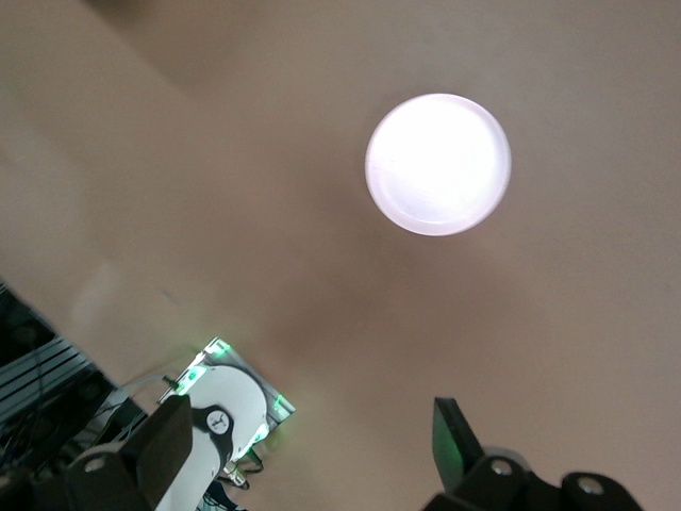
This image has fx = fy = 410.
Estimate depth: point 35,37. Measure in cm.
65.2 centimetres.
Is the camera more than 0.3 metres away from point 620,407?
Yes.
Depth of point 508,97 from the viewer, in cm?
51.7 centimetres.
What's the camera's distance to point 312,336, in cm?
68.6 centimetres.
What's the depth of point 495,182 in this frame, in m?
0.541 metres.
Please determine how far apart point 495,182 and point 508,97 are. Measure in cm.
10.7 centimetres.
